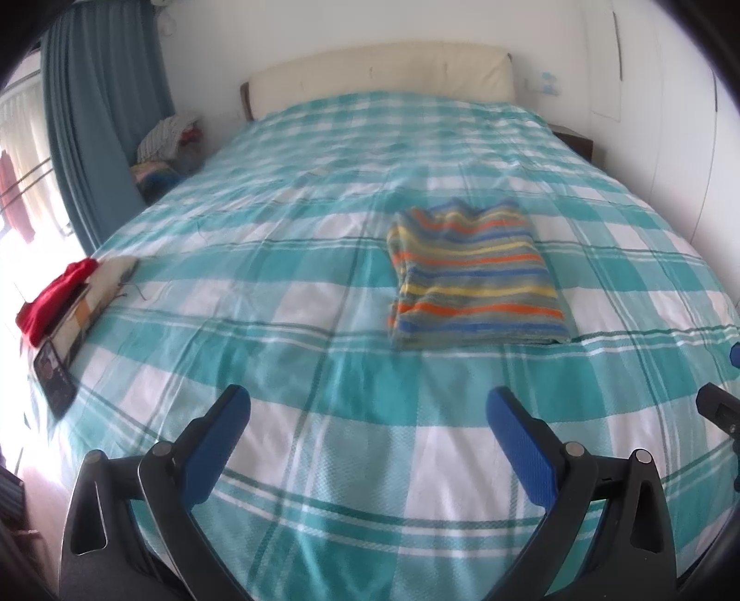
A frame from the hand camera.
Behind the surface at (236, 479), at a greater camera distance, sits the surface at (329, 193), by 378 millimeters.
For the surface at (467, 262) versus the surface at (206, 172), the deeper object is the surface at (206, 172).
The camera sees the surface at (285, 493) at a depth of 173 millimeters.
